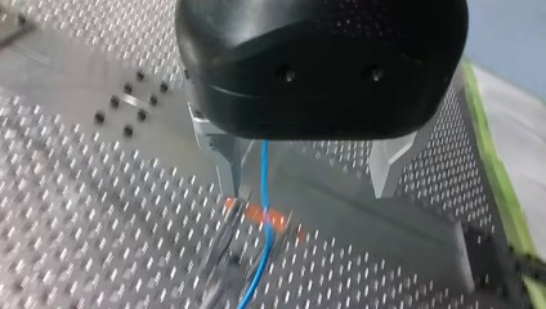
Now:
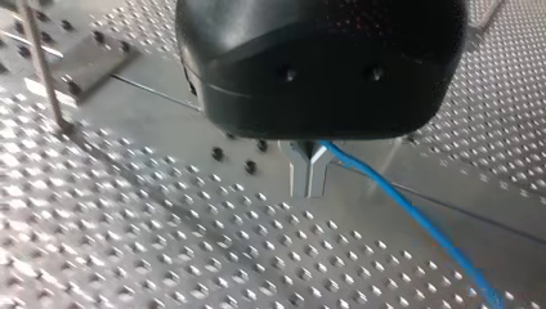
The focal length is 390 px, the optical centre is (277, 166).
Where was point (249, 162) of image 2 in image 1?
[126, 128]
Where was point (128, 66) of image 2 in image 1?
[22, 37]
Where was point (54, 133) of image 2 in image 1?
out of view
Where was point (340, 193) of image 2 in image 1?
[202, 159]
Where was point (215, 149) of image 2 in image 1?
[97, 115]
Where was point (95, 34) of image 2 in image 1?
out of view
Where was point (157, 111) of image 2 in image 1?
[47, 78]
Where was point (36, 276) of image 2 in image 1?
out of view
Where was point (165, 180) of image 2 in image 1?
[47, 135]
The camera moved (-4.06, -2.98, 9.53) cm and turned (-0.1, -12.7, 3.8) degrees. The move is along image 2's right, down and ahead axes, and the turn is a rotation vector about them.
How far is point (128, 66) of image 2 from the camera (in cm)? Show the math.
In image 1: (22, 37)
Lens distortion: small
Corrected for the turn = (22, 37) rotated by (0.1, 12.7, -3.8) degrees = (124, 63)
Shift in x = 124 - 128 = -4 px, too small to triangulate
Depth ≈ 39.1 cm
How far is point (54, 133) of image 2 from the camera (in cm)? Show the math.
In image 1: out of view, so can't triangulate
Depth ≈ 31.4 cm
